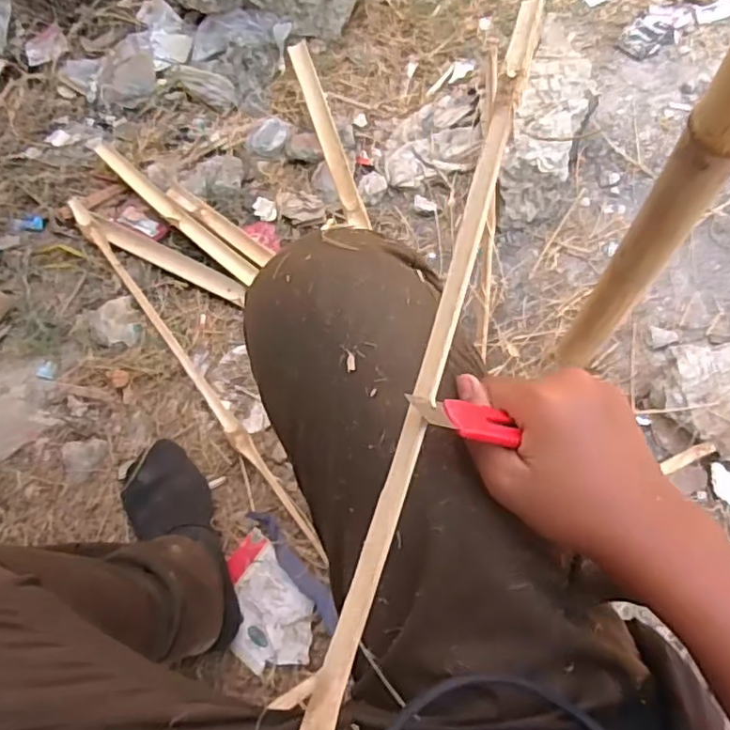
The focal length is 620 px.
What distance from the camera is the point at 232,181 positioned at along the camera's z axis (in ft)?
3.058

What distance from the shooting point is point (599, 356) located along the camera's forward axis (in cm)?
82.0

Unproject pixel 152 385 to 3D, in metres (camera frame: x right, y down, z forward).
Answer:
(-0.286, 0.026, 0.848)

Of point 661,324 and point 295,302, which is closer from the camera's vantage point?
point 295,302

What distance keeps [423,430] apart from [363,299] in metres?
0.087

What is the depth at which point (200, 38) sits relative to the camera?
1.009 meters

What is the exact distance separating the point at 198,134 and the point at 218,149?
5.0 centimetres

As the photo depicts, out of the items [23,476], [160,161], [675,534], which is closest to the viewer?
[675,534]

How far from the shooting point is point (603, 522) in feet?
1.011

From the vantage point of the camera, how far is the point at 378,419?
346 millimetres

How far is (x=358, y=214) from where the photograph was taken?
0.846 m

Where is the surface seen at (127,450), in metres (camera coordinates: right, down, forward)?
(-0.308, 0.109, 0.824)

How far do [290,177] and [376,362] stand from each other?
2.226 ft

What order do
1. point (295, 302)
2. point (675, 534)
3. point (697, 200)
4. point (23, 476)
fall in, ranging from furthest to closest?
point (23, 476)
point (697, 200)
point (295, 302)
point (675, 534)

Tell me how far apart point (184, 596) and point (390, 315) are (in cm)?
39.5

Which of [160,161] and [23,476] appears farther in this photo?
[160,161]

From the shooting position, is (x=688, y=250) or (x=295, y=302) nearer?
(x=295, y=302)

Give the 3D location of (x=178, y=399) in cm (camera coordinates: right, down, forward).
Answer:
(-24.9, 4.5, 84.3)

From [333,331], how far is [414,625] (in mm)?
171

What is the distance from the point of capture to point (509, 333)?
840mm

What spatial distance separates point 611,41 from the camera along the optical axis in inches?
39.72

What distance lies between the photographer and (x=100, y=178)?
37.57 inches

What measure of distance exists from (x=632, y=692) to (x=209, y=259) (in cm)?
74.9
